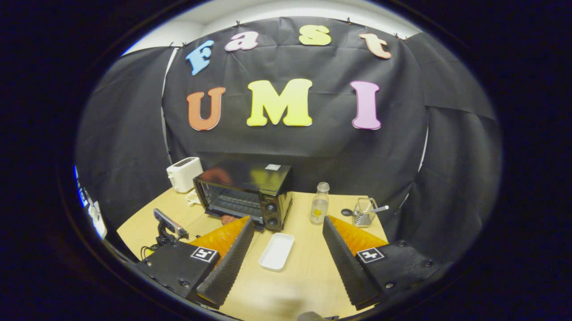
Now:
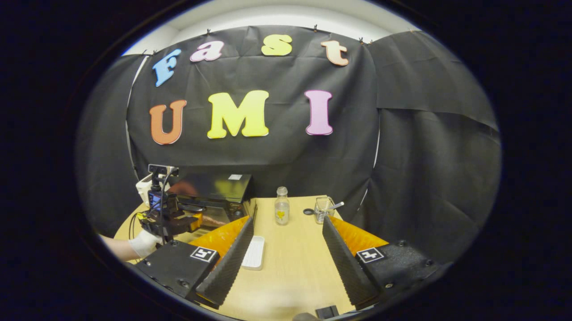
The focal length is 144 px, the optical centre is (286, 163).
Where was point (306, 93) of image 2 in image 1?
[352, 84]
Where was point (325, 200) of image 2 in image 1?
[367, 202]
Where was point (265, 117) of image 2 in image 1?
[308, 107]
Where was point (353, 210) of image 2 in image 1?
[390, 214]
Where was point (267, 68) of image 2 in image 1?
[307, 58]
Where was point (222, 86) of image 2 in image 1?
[262, 74]
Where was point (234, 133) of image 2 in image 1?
[275, 122]
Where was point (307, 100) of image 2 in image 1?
[353, 91]
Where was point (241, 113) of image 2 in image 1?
[283, 101]
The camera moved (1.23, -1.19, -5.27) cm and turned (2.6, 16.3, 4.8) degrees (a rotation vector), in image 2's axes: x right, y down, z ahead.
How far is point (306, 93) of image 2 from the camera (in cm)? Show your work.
Same point in image 1: (352, 84)
Lens distortion: too large to triangulate
Estimated depth ≈ 73.1 cm
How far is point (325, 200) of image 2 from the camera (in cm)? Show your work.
Same point in image 1: (367, 202)
Lens distortion: too large to triangulate
Estimated depth ≈ 60.3 cm
